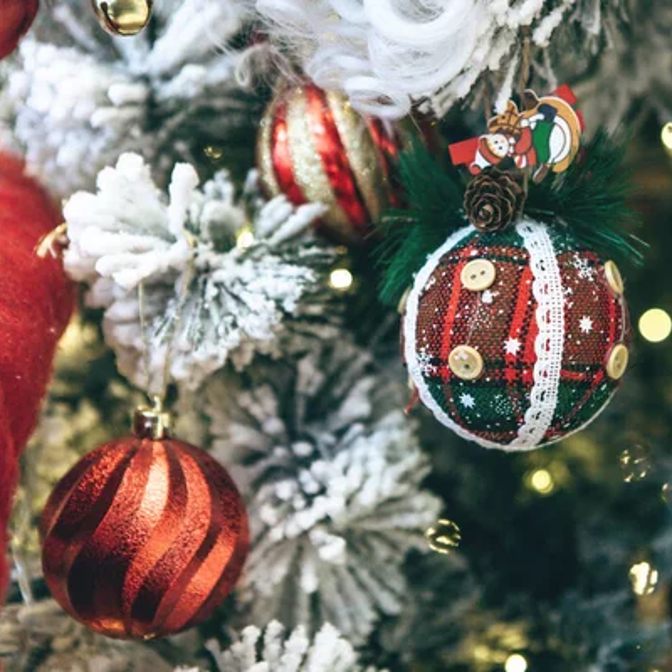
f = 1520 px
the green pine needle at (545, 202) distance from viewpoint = 56.1 cm
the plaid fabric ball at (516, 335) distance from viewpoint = 52.6 cm
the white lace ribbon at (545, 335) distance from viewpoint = 52.7 cm
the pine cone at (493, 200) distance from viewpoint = 54.1 cm
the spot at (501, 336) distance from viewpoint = 52.6 cm
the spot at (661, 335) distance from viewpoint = 68.2 cm
